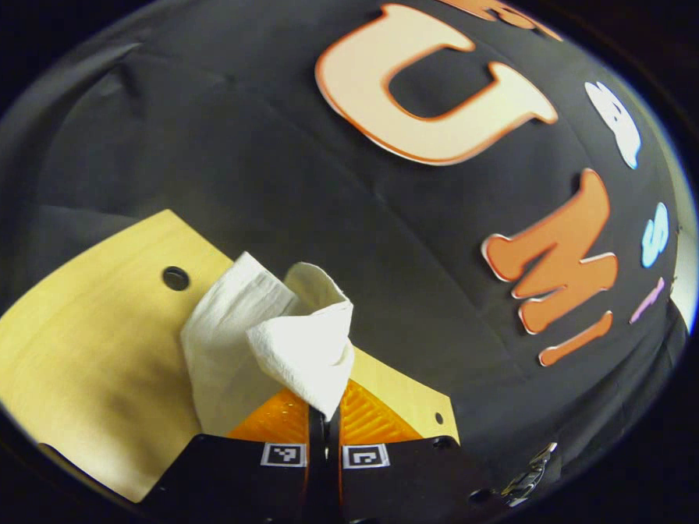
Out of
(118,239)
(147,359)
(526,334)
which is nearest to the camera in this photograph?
(147,359)

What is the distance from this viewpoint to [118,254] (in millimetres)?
322

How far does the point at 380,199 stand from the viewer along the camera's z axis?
1.144ft

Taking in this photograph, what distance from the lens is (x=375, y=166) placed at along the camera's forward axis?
0.321 m

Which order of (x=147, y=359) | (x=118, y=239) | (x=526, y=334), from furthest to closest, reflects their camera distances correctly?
(x=526, y=334), (x=118, y=239), (x=147, y=359)

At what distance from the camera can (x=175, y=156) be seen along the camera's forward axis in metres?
0.317

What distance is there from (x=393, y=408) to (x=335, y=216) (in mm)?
525

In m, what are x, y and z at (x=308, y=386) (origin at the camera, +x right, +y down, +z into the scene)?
(-0.018, 0.065, 0.100)

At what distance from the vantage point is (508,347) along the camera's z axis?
0.554 metres

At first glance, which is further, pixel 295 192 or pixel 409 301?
pixel 409 301

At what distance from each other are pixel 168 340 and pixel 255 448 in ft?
1.205

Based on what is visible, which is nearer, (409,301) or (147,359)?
(147,359)

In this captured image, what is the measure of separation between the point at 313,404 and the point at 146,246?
501 millimetres

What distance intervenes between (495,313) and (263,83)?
639mm

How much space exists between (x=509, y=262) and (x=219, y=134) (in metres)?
0.543

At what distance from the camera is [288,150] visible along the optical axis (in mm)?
321

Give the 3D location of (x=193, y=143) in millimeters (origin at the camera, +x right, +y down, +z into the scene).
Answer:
(-252, -226, 309)

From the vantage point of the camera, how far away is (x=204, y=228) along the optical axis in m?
0.422

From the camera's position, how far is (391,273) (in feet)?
1.384

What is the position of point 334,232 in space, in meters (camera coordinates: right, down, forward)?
(-0.024, -0.053, 0.391)

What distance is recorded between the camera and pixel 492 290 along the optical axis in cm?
42.5

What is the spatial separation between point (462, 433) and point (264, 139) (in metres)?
1.145
